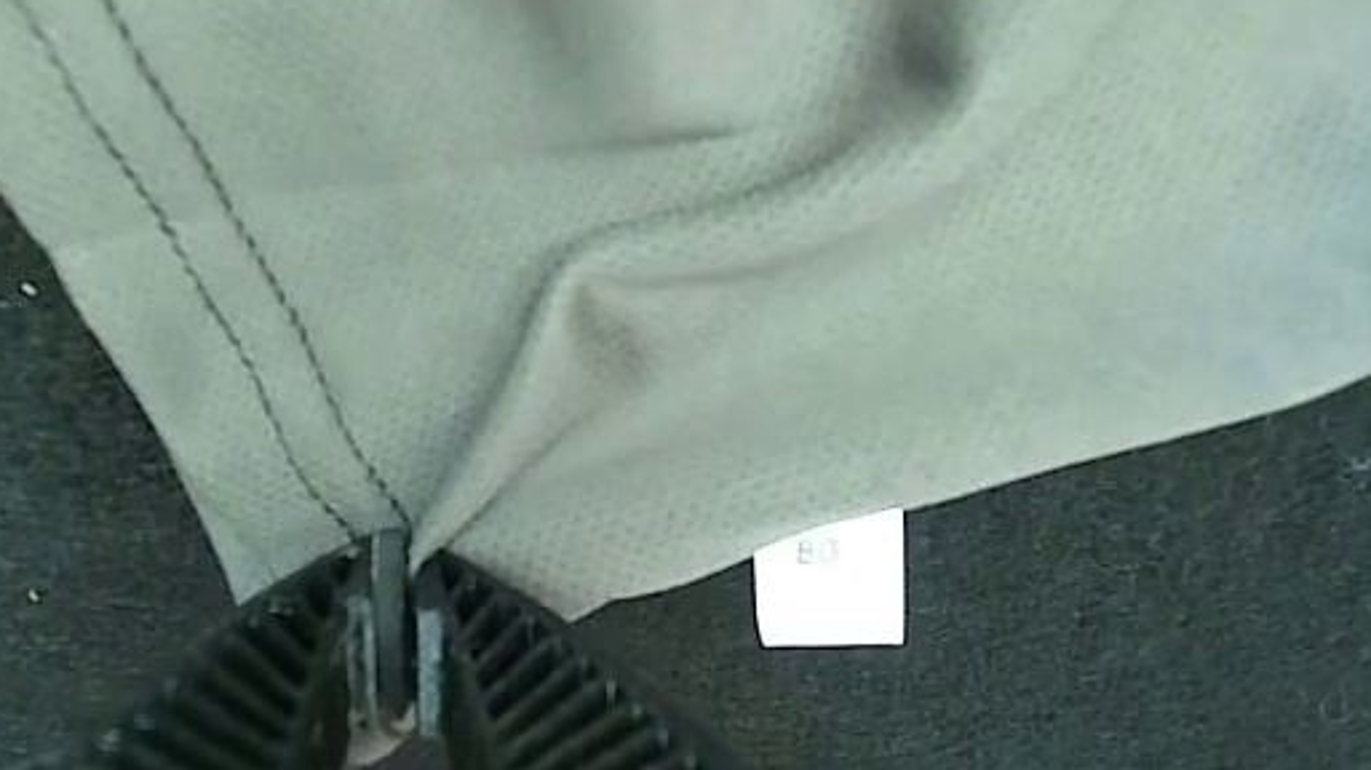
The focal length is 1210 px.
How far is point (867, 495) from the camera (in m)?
0.178
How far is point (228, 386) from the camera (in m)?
0.157
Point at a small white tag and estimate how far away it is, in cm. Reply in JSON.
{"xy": [832, 578], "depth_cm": 16.9}
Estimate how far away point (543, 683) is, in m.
0.131
